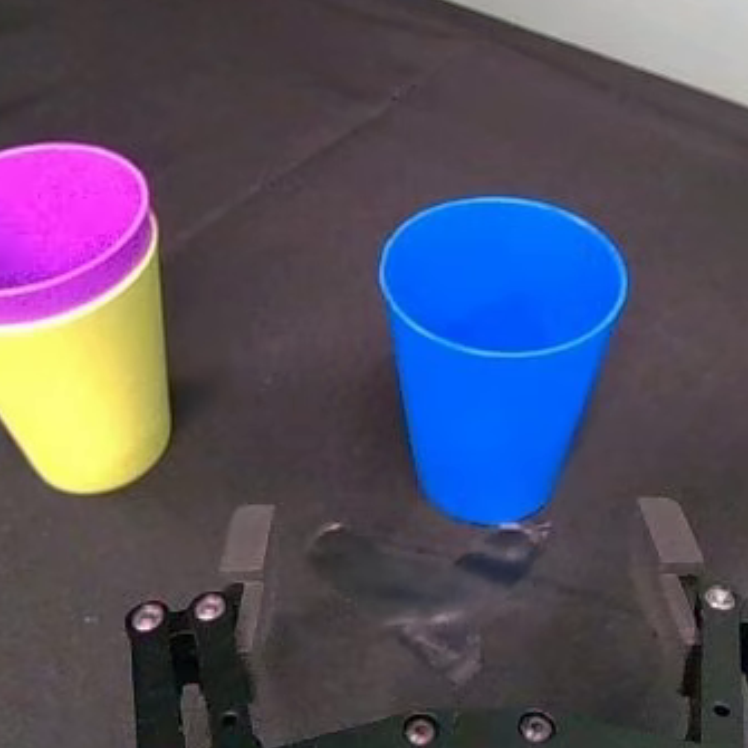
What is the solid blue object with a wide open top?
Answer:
A cup
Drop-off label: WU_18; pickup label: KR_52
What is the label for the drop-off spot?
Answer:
The drop-off label is WU_18.
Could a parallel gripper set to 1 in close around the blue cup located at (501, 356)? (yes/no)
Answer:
no
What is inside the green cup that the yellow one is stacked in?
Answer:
There is no green cup holding the yellow one; the yellow cup is the outer one, with a purple cup nested in it.
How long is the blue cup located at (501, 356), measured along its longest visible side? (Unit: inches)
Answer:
3.7 in
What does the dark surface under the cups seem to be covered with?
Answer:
Dark fabric
